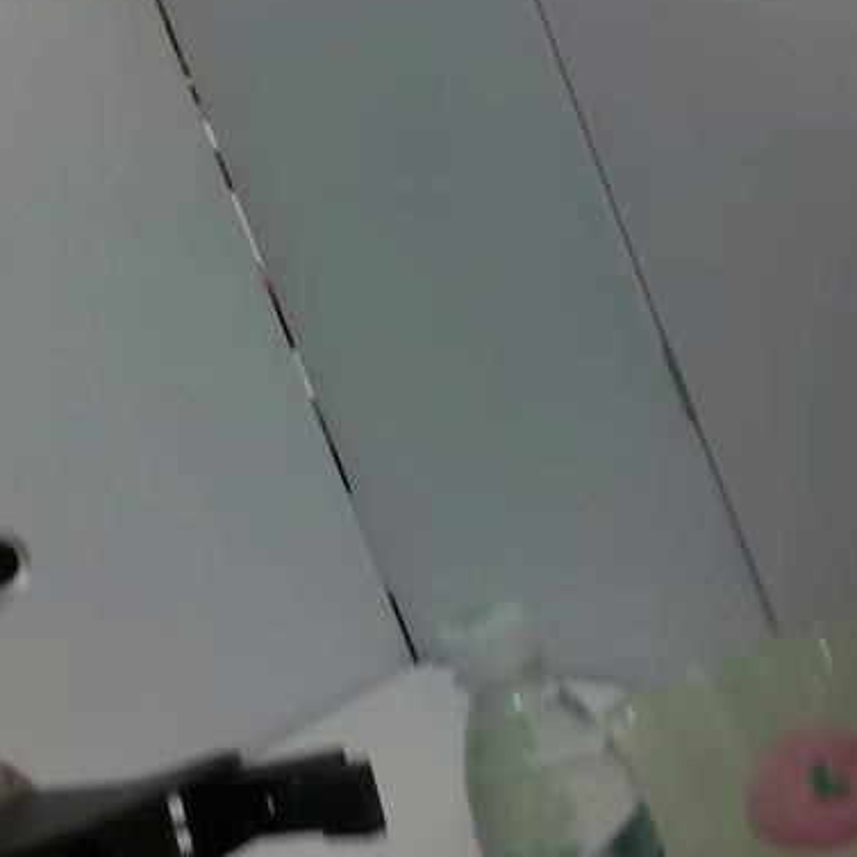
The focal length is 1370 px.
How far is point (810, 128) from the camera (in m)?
0.61
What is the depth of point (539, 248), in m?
0.79
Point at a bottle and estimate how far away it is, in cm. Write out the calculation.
Position in the image: (530, 762)
Endpoints: (465, 771), (598, 722)
Apparent size = √((598 - 465)² + (771 - 722)²) = 142 px
Real size ≈ 4.9 cm
Depth = focal length · real size / apparent size = 1370 · 4.9 / 142 = 47.3 cm
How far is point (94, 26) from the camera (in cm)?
104.3
